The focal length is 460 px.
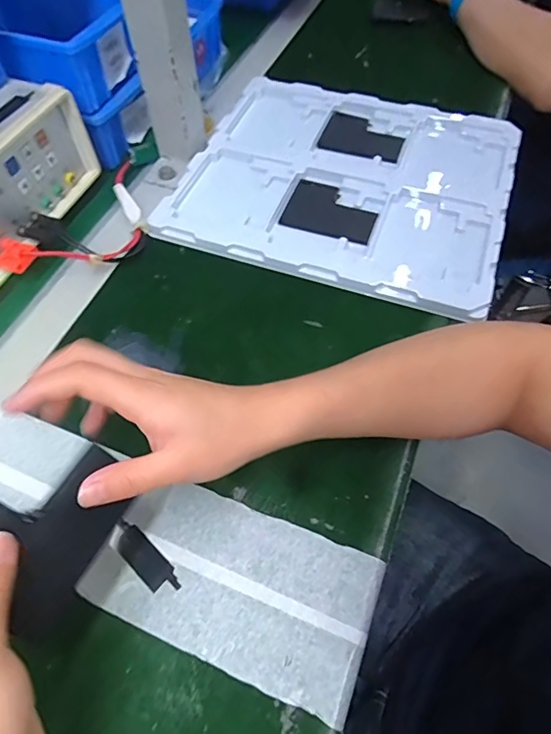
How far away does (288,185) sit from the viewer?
48.1cm

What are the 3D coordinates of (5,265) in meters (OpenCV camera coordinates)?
(-0.232, -0.088, 0.398)

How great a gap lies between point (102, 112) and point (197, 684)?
485 millimetres

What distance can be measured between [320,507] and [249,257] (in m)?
0.233

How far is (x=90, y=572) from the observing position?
11.77 inches

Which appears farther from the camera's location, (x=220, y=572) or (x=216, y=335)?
(x=216, y=335)

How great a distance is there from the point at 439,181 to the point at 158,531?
0.421m

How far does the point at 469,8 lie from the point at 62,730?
2.752 feet

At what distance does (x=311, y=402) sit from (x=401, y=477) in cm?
10.5

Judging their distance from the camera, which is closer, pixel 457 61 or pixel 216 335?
pixel 216 335

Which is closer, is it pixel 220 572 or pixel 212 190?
pixel 220 572

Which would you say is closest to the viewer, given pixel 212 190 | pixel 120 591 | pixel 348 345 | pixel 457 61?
pixel 120 591

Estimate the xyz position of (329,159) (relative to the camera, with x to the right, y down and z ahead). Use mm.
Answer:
(57, -219, 489)

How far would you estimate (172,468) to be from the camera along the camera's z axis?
0.778 feet

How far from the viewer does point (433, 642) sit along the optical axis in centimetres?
43.0

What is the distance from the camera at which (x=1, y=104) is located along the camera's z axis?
0.390 m

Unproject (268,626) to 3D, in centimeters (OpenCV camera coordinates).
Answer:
(-0.4, 15.8, 28.2)

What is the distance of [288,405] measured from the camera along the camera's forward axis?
0.270 metres

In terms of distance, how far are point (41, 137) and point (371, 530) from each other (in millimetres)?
422

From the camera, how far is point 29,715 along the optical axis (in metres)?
0.188

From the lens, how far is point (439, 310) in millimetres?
394

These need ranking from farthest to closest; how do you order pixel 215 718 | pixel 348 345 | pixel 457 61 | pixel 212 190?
1. pixel 457 61
2. pixel 212 190
3. pixel 348 345
4. pixel 215 718

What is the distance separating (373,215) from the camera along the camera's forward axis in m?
0.455
